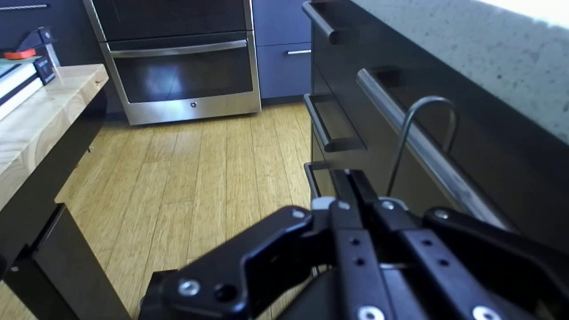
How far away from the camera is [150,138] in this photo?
5.532 feet

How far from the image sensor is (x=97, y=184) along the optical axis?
141.4cm

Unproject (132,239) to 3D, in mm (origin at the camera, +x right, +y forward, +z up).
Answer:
(-547, 1158, -280)

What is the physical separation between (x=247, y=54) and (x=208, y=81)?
247 millimetres

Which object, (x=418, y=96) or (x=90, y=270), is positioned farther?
(x=90, y=270)

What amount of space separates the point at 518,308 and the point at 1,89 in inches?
22.78

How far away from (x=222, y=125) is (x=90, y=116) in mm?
1233

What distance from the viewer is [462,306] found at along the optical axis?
0.07m

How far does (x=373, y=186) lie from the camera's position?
35.5 centimetres

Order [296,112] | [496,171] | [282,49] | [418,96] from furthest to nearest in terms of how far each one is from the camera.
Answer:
[296,112] → [282,49] → [418,96] → [496,171]

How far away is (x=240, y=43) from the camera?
63.43 inches

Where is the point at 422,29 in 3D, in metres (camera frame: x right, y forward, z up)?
(0.086, 0.208, 0.084)

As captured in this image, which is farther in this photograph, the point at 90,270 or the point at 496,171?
the point at 90,270

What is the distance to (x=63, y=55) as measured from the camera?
5.075ft

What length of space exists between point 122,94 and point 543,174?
182.3 centimetres

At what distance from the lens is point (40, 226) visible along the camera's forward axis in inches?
16.00

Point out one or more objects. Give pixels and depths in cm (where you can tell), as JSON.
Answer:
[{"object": "metal hook", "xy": [432, 100]}, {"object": "bar handle", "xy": [426, 146], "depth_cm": 18.7}]

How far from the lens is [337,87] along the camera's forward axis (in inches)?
18.04
